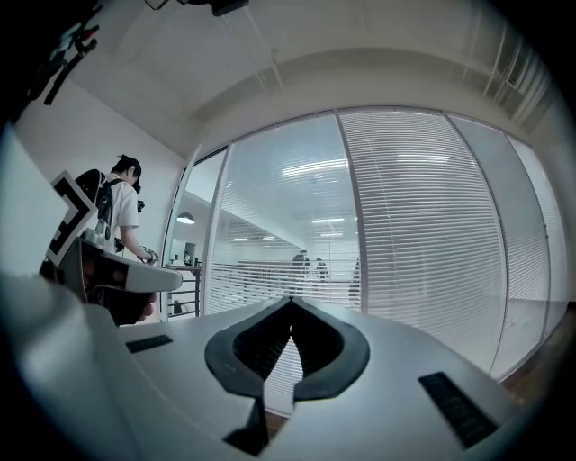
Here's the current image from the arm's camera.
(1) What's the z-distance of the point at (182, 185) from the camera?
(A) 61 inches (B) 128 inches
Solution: A
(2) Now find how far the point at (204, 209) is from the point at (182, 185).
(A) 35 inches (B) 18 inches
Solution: A
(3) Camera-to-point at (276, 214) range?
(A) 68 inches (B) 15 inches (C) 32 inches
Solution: C
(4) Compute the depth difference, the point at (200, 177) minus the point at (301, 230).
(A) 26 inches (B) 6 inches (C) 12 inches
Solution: A
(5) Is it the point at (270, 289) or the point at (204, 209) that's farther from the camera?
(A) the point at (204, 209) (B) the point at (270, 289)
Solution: A
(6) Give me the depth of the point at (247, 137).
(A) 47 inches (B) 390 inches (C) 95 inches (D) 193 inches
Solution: A
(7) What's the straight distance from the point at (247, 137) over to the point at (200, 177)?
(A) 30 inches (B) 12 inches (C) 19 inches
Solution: A
